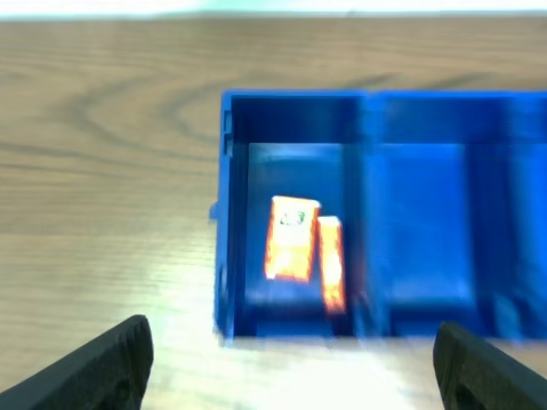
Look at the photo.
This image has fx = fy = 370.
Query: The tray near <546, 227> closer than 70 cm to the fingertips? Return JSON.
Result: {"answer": true}
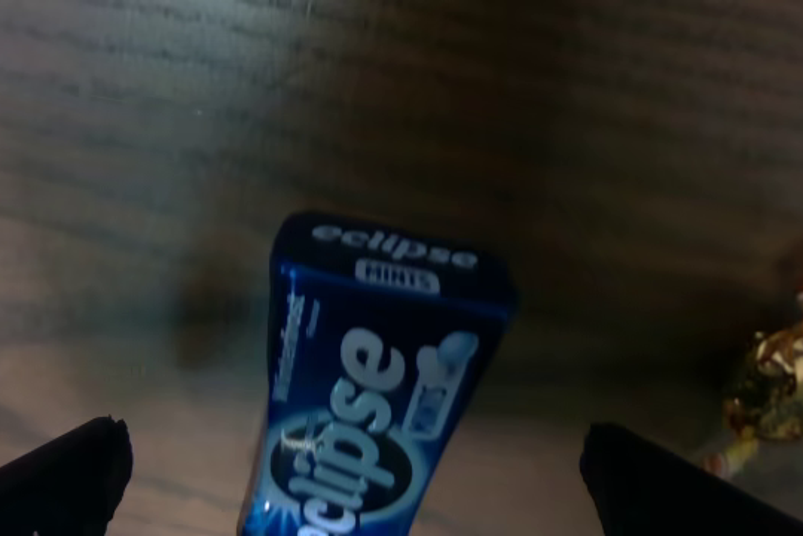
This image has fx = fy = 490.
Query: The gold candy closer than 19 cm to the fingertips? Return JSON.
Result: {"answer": true}
